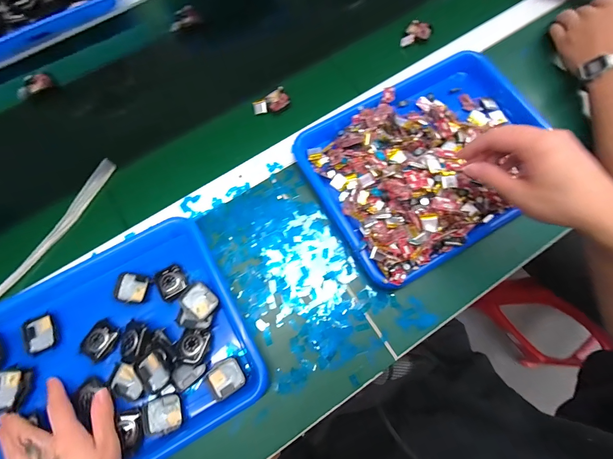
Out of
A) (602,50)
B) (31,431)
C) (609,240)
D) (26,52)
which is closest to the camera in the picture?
(609,240)

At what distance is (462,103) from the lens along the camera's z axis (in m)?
0.45

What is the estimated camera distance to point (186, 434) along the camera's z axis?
330 mm

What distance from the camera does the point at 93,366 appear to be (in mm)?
359

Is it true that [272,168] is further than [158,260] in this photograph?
Yes

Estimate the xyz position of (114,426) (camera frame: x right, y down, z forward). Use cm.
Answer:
(-21.2, 21.9, 32.7)

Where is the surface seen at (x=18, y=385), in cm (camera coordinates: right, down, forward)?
(-33.3, 18.1, 34.2)

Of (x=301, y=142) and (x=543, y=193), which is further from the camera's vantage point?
(x=301, y=142)

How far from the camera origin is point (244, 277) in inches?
15.44

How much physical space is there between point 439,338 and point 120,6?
32.77 inches

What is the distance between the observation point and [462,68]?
0.45 meters

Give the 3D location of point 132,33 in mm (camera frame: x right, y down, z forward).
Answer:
(-353, -398, 598)

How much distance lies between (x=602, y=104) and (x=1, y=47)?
3.058ft

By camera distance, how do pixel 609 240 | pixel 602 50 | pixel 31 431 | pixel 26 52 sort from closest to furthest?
pixel 609 240, pixel 31 431, pixel 602 50, pixel 26 52

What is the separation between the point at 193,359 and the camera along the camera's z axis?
34.3 cm

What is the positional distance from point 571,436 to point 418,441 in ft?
0.43

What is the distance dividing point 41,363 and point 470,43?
921 mm

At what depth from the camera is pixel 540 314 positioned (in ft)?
4.12

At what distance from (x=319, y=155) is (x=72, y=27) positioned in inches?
20.02

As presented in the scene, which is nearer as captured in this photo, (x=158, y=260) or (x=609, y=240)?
(x=609, y=240)

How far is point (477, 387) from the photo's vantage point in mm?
384

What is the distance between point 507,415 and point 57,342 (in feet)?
1.71

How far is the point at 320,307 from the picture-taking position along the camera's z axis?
1.258 feet
